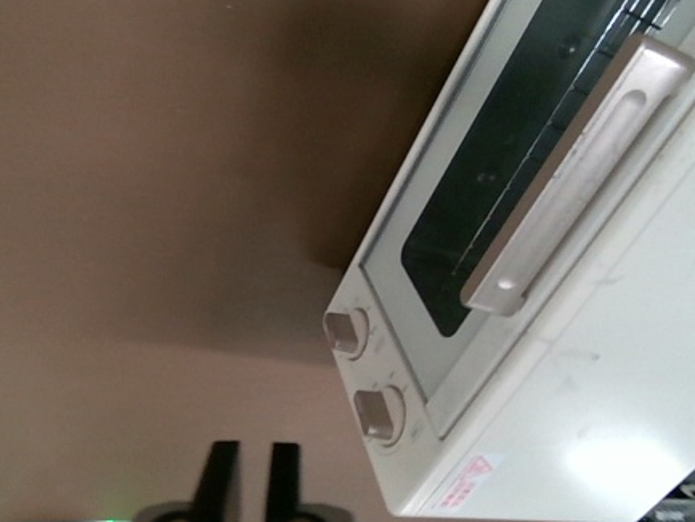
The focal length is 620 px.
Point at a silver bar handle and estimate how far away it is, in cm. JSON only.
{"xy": [578, 175], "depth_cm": 25.7}
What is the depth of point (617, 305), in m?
0.283
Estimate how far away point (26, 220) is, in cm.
41.7
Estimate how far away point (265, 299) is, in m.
0.508
